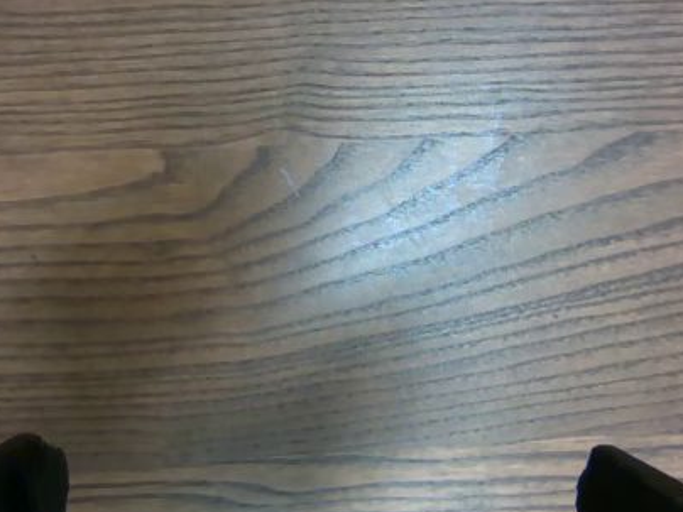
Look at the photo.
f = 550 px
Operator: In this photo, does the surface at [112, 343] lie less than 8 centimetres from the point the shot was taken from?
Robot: no
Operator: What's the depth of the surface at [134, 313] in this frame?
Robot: 20 centimetres
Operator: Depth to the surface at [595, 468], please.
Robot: 9 centimetres
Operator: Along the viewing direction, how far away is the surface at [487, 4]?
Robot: 21 centimetres
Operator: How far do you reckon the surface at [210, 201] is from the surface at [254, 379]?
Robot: 7 centimetres
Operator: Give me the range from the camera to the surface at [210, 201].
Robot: 20 centimetres
